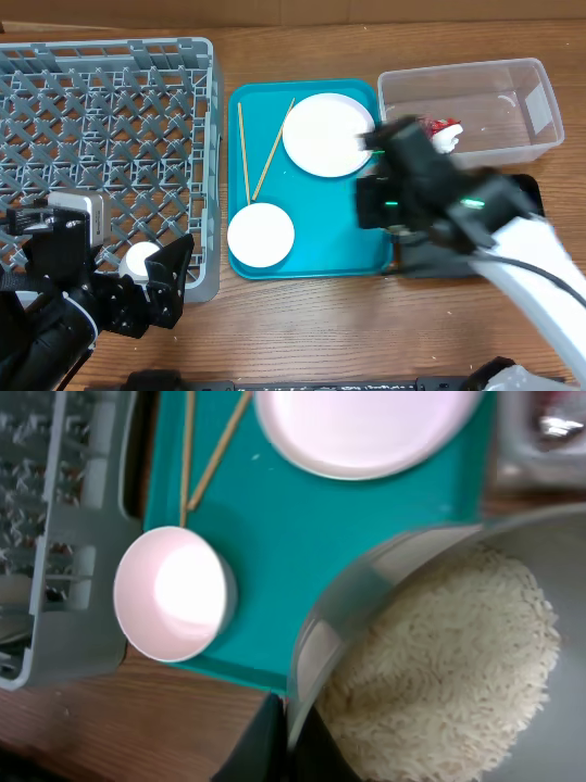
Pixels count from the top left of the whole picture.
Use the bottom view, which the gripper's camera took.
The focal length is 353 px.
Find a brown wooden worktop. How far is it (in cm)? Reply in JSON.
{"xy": [105, 728], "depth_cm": 39.4}
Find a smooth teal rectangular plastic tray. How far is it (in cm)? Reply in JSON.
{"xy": [300, 534], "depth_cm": 32.2}
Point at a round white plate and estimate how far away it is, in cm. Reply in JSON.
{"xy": [365, 425], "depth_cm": 29.8}
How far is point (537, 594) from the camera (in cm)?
12.5
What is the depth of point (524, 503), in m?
0.267
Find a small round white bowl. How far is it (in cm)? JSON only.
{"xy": [172, 594], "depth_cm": 35.1}
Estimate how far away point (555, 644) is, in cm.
12.8
